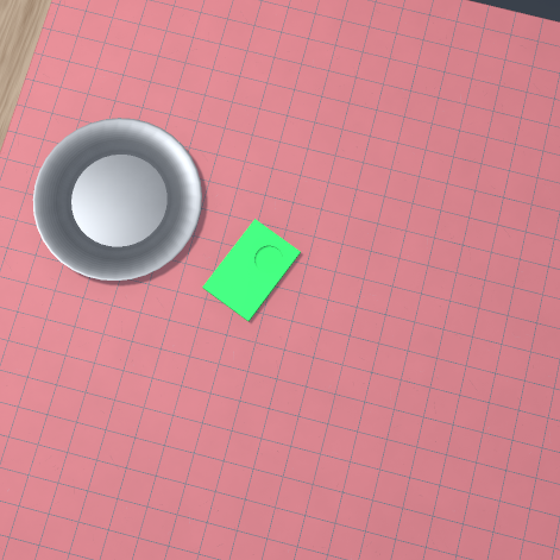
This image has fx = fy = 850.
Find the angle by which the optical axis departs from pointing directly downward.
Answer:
Approx. 10°.
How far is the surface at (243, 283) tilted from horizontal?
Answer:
Approx. 0°.
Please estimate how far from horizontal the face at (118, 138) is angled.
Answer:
Approx. 12°.
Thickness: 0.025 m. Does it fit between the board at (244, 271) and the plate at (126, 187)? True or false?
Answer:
True.
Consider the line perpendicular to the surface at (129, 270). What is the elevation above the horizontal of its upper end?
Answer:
Approx. 80°.
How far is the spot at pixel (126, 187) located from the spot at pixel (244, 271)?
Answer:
Approx. 0.191 m.
